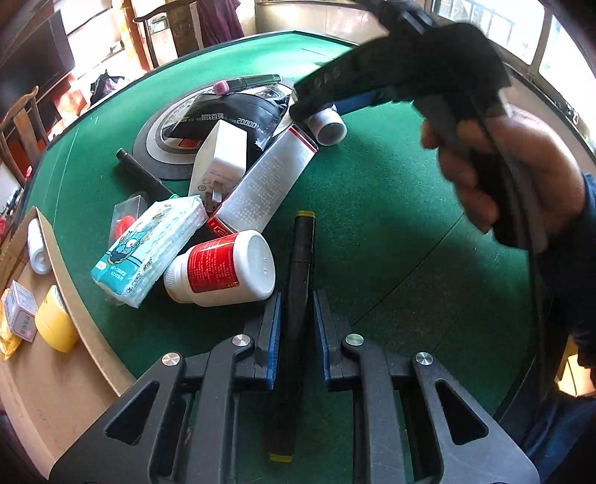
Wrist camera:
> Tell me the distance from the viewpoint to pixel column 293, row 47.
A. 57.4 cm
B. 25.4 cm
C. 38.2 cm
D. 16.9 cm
C.
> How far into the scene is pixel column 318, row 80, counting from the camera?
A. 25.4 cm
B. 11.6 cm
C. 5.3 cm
B.
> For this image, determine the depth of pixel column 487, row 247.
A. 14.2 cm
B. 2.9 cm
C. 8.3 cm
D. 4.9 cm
A.
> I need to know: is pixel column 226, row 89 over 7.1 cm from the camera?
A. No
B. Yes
B.
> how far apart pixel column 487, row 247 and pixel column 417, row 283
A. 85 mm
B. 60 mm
A.
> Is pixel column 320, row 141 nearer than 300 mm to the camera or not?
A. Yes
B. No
A.
